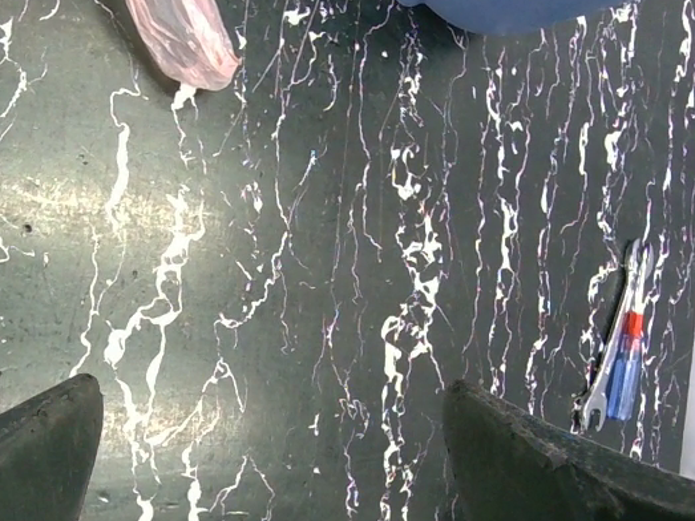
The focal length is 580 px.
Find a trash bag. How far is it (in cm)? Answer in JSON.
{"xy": [178, 20], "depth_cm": 31.0}
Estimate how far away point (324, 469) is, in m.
0.431
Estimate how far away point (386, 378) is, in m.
0.458
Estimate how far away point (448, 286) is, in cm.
48.8
